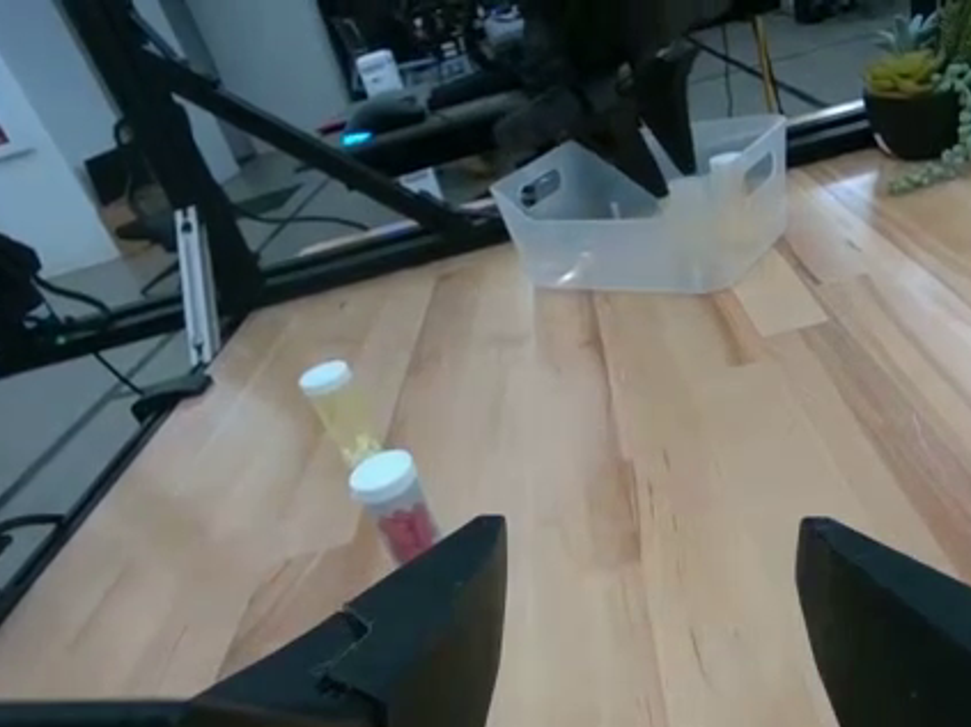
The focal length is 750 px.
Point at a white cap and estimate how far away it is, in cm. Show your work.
Location: (384, 473)
Edge pixels: (352, 492), (412, 463)
Size in pixels = sqrt((412 - 352)^2 + (492 - 463)^2) = 67 px
Physical size: about 2.5 cm
Depth = focal length * physical size / size in pixels = 750 * 2.5 / 67 = 28.0 cm
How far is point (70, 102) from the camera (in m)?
4.883
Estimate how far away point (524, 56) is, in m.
0.463
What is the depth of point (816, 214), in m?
0.580
